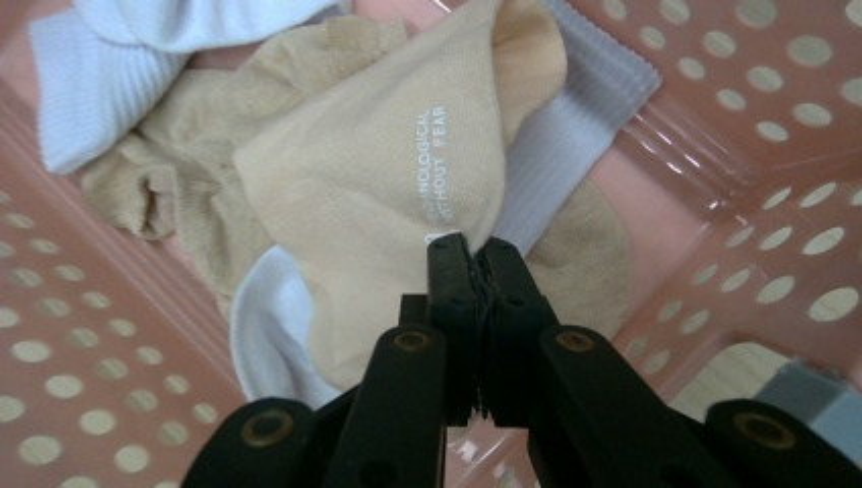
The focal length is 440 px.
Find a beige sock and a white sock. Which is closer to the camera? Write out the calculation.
Beige sock: pixel (373, 169), depth ≈ 11.4 cm
White sock: pixel (106, 78), depth ≈ 16.6 cm
Compare the depths: 11.4 < 16.6
Answer: beige sock
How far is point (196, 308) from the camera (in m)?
0.179
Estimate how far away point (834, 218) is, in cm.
10.4
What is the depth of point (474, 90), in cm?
10.5
